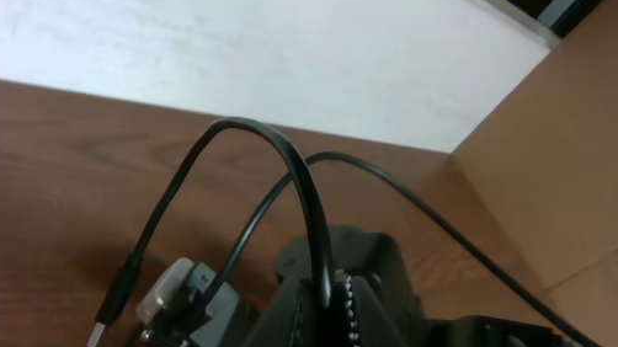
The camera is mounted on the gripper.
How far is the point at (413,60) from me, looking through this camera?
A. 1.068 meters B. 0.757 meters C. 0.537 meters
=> B
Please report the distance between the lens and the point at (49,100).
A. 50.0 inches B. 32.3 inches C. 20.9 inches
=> C
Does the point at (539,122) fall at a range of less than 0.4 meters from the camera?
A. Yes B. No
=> B
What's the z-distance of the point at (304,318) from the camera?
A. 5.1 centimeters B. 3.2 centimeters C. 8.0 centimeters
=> C
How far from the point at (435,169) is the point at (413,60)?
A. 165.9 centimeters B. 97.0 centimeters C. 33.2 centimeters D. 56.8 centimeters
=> C
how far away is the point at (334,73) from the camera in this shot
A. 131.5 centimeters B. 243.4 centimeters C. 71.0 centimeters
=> C
